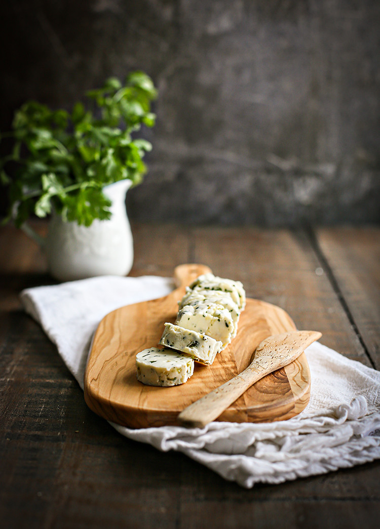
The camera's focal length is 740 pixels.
Which one is less deep in the scene, the butter slice at pixel (191, 343) or the white ceramic pitcher?
butter slice
How much jaw opening does the white ceramic pitcher require? Give it in inches. No need to be exact. Leave out the unit.
4
What is the real-world size of the butter slice at pixel (191, 343) at its longest? Give it in inches. No need to be exact. Leave out the unit.
2
